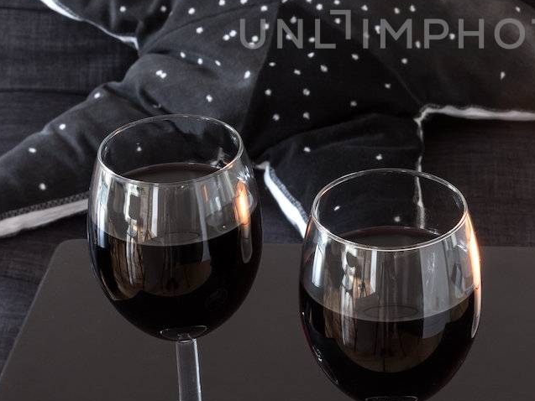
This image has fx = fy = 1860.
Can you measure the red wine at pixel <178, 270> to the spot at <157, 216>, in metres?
About 0.025 metres apart.

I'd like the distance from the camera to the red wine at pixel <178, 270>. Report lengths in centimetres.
It's about 80.0 centimetres away.

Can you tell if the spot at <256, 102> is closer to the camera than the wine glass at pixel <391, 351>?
Nope.

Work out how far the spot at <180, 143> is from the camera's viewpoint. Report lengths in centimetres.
The camera is 85.7 centimetres from the spot at <180, 143>.

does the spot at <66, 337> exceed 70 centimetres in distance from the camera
Yep.

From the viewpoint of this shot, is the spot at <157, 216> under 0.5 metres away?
Nope.

